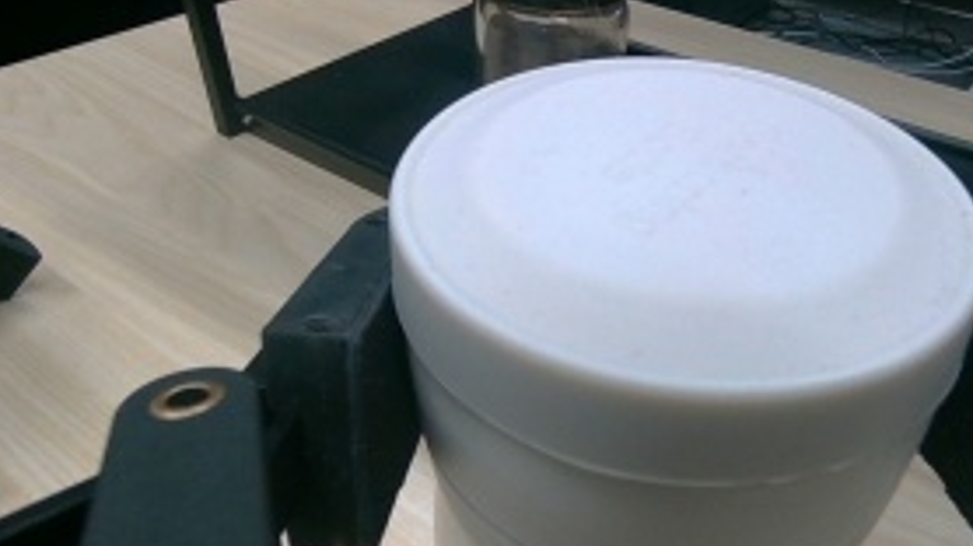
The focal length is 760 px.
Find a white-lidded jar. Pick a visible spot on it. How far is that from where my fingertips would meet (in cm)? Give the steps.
Where the fingertips would meet: at (647, 262), depth ≈ 11.2 cm
White-lidded jar: at (694, 250), depth ≈ 6.3 cm
Forward = object depth − fingertip depth = 6.3 − 11.2 = -4.9 cm
Right of the fingertips ≈ 0.0 cm
Down from the fingertips ≈ -0.5 cm
Total distance = √(forward² + right² + down²) = √((-4.9)² + 0.0² + (-0.5)²) = 4.9 cm
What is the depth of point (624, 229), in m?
0.065
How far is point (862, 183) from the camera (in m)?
0.072
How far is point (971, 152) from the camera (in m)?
0.377
